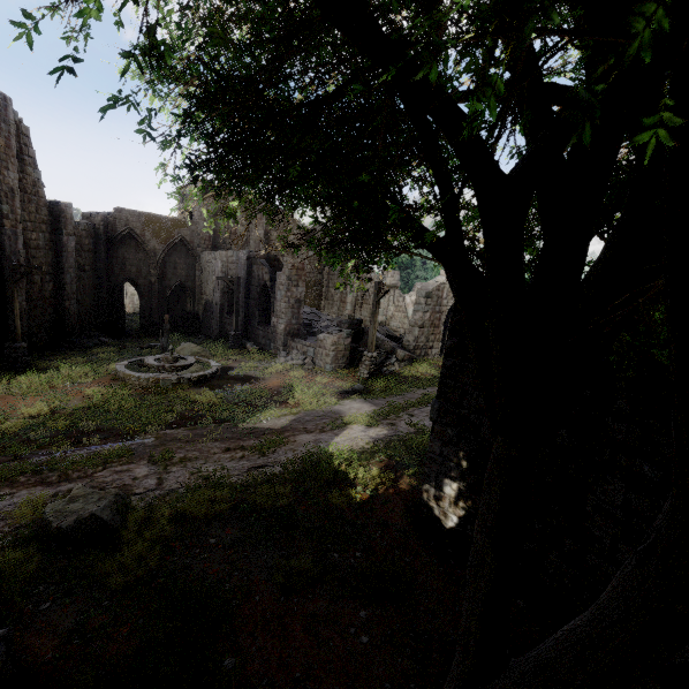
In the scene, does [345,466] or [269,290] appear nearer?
[345,466]

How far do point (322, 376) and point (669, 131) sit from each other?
16.9 meters

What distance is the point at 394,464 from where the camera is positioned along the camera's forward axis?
10.1 m

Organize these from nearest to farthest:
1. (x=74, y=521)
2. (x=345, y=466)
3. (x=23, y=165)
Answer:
(x=74, y=521) < (x=345, y=466) < (x=23, y=165)

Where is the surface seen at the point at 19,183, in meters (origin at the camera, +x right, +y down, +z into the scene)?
(-16.71, -8.25, 18.97)

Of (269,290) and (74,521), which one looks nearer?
(74,521)

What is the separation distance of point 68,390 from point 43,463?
20.5ft

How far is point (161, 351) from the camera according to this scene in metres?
21.0

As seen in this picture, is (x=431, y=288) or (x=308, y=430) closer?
(x=308, y=430)

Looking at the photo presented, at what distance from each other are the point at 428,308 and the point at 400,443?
13.9 m

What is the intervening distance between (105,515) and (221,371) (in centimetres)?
1116

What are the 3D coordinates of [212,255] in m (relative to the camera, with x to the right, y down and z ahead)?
(-11.02, -7.46, 30.88)

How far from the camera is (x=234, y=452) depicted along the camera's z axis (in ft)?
32.5

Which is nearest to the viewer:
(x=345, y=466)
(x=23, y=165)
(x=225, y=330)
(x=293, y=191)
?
(x=293, y=191)

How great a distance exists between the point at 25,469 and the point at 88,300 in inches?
870

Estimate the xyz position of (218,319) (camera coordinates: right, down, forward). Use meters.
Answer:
(-10.23, -2.01, 29.90)

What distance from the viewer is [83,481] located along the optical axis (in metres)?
8.10

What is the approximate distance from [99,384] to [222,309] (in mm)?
15780

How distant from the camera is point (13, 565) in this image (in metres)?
5.81

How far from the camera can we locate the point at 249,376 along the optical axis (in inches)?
675

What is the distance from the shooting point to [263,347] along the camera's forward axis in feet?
81.9

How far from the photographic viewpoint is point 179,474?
863 cm

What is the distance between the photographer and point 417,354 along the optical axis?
78.2 feet
